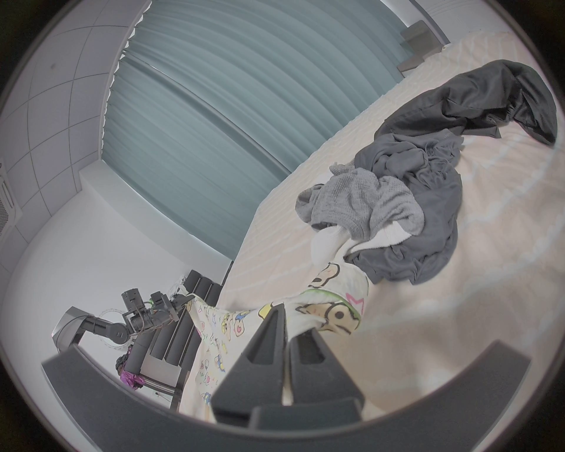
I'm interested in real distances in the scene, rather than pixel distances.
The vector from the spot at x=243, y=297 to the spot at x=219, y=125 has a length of 136.3cm.
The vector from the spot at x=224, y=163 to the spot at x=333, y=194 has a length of 141.8cm.
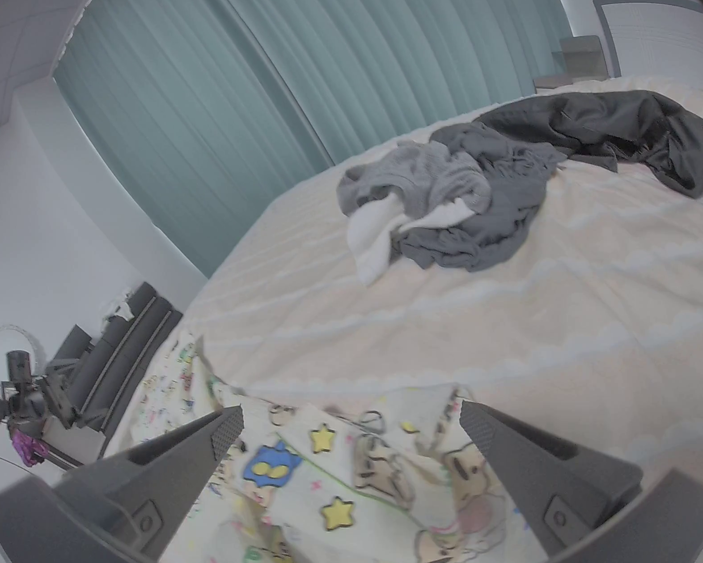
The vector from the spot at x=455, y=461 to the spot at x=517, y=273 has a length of 16.9cm.
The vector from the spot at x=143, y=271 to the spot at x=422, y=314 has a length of 224.5cm.
